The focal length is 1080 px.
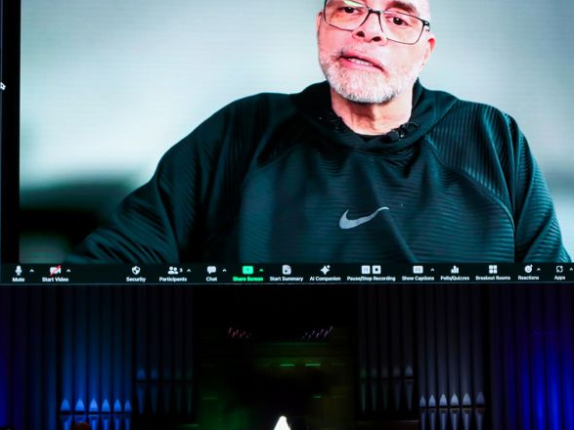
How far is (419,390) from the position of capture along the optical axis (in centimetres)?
1439

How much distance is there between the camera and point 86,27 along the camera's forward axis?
22.5ft

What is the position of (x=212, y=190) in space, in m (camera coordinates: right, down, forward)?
(-0.47, -0.16, 6.87)

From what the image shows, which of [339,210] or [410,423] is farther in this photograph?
[410,423]

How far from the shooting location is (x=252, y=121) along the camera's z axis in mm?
6947

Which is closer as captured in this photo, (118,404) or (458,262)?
(458,262)

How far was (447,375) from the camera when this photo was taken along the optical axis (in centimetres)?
1457

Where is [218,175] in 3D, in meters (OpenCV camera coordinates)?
(-0.43, -0.25, 6.88)

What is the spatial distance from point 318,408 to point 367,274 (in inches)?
302

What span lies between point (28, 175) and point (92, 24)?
1.03 meters

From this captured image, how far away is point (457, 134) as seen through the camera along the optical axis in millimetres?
6997

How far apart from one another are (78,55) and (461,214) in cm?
261

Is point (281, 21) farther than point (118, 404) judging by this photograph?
No

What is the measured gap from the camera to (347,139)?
22.7ft

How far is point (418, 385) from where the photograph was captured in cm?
1442

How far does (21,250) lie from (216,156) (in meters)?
1.34

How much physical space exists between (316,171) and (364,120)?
474 mm

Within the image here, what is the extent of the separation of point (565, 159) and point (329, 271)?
68.2 inches

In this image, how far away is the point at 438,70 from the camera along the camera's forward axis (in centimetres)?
707

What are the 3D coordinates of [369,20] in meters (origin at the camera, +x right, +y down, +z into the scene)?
(0.54, -1.26, 7.03)

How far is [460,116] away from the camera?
703 cm
